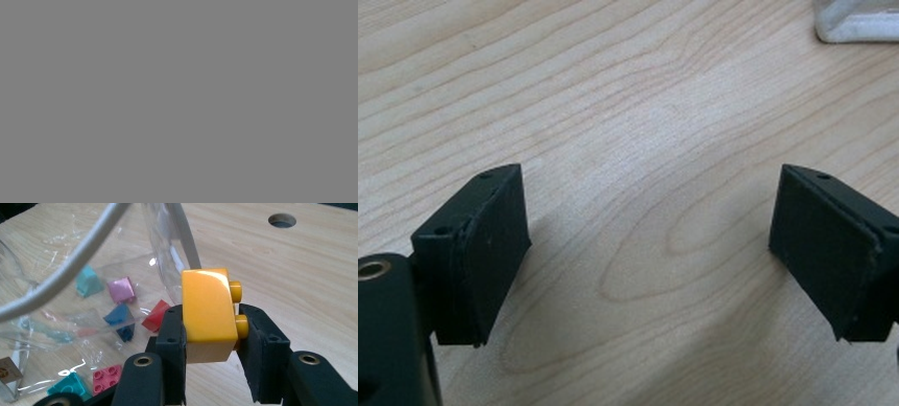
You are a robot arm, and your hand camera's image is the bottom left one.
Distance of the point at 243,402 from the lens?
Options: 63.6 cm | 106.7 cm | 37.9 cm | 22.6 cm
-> 22.6 cm
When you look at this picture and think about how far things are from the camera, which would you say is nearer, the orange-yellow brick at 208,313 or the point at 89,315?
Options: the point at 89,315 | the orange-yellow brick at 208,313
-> the orange-yellow brick at 208,313
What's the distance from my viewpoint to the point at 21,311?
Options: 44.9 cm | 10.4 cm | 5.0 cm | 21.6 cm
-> 10.4 cm
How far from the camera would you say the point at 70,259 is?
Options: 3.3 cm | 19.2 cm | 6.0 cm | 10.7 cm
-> 10.7 cm
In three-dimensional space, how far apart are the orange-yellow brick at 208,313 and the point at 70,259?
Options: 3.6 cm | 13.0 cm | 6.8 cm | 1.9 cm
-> 6.8 cm
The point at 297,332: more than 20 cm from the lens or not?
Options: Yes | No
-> Yes
